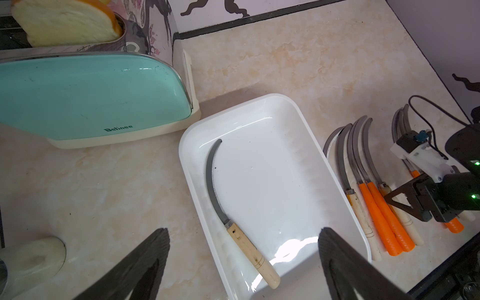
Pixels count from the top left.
**Question:** Where is the mint-green toaster at (86,96) relative to my fingertips, in my own frame?
a. right by 192 mm, then up by 43 mm, then forward by 147 mm
b. left by 192 mm, then up by 43 mm, then forward by 147 mm
c. right by 192 mm, then down by 43 mm, then forward by 147 mm
d. left by 192 mm, then down by 43 mm, then forward by 147 mm
**Answer:** b.

